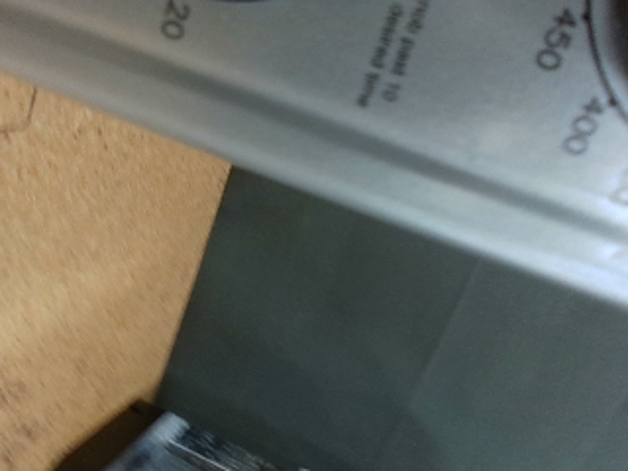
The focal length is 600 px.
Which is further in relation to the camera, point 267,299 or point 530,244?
point 267,299

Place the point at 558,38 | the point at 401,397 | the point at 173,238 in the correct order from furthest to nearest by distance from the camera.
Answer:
the point at 401,397 → the point at 173,238 → the point at 558,38

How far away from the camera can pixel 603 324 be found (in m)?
0.400

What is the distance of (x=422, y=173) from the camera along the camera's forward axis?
6.9cm

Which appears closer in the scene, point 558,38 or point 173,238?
point 558,38

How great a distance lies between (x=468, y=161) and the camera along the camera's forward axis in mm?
68

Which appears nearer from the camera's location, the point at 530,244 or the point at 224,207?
the point at 530,244

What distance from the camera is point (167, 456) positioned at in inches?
17.36

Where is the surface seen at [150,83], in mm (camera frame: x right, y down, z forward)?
(-20, -18, 71)

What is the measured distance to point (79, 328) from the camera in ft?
1.092

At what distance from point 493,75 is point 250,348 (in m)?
0.435

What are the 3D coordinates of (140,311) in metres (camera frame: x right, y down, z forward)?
(-0.123, 0.052, 0.404)

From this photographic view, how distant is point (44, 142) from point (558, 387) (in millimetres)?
355

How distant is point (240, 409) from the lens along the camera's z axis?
496 mm

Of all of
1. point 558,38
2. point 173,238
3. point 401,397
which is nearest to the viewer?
point 558,38

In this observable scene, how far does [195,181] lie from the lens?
39.9cm

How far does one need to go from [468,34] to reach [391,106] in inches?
0.43

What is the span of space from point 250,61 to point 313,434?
0.454 meters

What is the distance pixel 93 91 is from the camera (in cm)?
7.3

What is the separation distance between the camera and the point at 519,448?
1.433ft

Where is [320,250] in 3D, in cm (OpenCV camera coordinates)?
(-0.2, 1.3, 44.6)

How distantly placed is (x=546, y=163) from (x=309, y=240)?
38.2cm

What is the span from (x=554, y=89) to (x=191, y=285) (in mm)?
437
